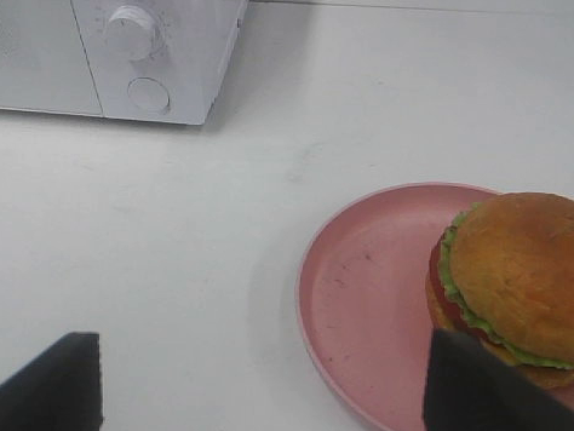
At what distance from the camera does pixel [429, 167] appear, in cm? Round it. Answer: Approximately 51cm.
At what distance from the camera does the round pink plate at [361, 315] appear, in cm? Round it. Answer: Approximately 41cm.
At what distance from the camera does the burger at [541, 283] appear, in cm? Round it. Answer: Approximately 32cm.
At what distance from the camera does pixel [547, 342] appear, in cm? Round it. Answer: Approximately 32cm.
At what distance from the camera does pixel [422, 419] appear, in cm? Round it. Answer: Approximately 36cm.
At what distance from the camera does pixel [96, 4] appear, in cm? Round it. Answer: Approximately 45cm.
